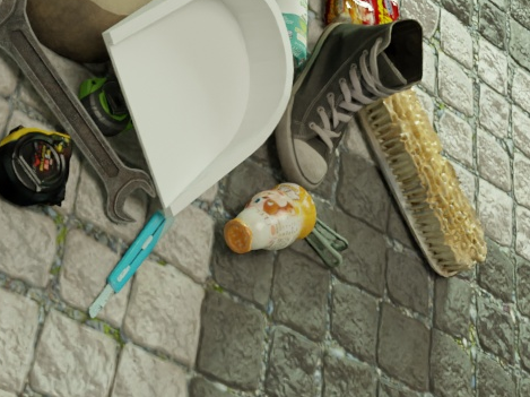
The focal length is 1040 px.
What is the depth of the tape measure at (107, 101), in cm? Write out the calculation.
Edges: (89, 77), (118, 134)
True span parallel to the image plane ~ 6.3 cm
Apparent span = sqrt((118 - 89)**2 + (134 - 77)**2) = 64 px
Distance = focal length * true span / apparent span = 1040 * 6.3 / 64 = 102.4 cm
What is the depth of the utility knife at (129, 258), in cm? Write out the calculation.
Edges: (165, 213), (89, 318)
True span parallel to the image plane ~ 12.2 cm
Apparent span = sqrt((165 - 89)**2 + (318 - 213)**2) = 130 px
Distance = focal length * true span / apparent span = 1040 * 12.2 / 130 = 97.6 cm
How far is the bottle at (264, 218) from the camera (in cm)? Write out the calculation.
Edges: (224, 240), (314, 202)
True span parallel to the image plane ~ 10.2 cm
Apparent span = sqrt((314 - 224)**2 + (240 - 202)**2) = 98 px
Distance = focal length * true span / apparent span = 1040 * 10.2 / 98 = 108.2 cm
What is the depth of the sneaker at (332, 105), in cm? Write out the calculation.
Edges: (418, 22), (280, 162)
True span parallel to the image plane ~ 22.6 cm
Apparent span = sqrt((418 - 280)**2 + (162 - 22)**2) = 197 px
Distance = focal length * true span / apparent span = 1040 * 22.6 / 197 = 119.3 cm
